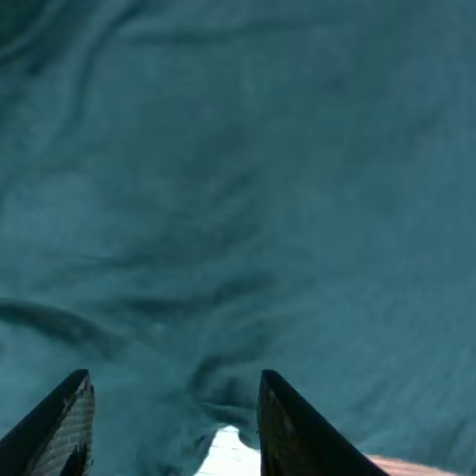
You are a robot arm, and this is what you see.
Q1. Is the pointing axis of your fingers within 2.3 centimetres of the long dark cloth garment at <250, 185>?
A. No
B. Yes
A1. A. No

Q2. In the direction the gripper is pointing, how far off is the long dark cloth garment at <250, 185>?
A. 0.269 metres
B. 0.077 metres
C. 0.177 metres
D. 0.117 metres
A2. D. 0.117 metres

